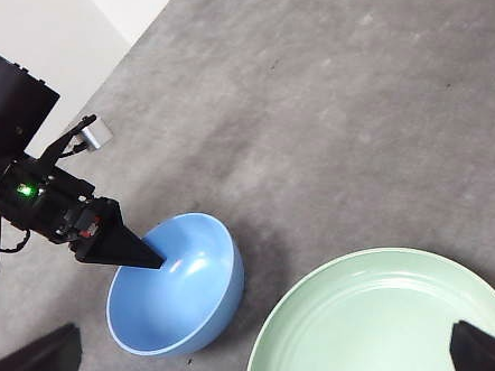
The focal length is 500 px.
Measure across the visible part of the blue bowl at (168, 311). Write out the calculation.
True size ~ 13.0 cm
Opposite edges: (129, 350), (227, 230)
Size in pixels = sqrt((227 - 129)**2 + (350 - 230)**2) = 155 px
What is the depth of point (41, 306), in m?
0.59
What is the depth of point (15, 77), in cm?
38.8
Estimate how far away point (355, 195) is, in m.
0.46
